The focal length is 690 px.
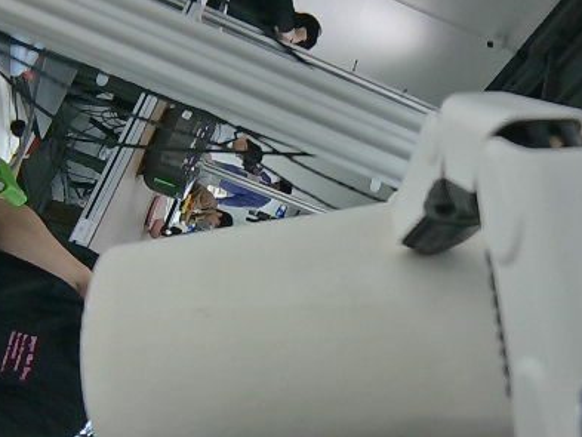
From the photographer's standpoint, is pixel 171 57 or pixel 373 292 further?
pixel 171 57

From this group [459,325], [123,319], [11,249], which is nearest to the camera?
[459,325]

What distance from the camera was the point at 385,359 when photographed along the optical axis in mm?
129

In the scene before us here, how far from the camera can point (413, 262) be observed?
0.443 ft

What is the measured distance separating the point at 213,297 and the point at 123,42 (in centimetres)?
44.6

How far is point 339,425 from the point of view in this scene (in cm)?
13.3

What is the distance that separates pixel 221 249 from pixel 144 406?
4.1 cm

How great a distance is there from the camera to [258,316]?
13.8 cm

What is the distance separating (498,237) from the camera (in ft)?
0.33

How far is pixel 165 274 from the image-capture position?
0.502 feet

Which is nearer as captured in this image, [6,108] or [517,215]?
[517,215]

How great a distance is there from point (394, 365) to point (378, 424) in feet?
0.04

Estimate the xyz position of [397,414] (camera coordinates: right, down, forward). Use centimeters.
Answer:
(2.1, 3.8, 13.0)

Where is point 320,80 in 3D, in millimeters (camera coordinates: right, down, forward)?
(25, -114, 576)

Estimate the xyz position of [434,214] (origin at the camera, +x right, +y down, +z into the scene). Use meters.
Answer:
(0.025, -0.001, 0.121)

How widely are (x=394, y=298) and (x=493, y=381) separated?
24 mm

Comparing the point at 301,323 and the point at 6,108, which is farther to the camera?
the point at 6,108

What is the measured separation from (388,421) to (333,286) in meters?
0.03

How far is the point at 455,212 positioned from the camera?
11.8 centimetres

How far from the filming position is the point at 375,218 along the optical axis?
145 millimetres

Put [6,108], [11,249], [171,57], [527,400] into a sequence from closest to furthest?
[527,400]
[171,57]
[6,108]
[11,249]

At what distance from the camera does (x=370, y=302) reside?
132 millimetres

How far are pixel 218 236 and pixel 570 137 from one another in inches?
3.23
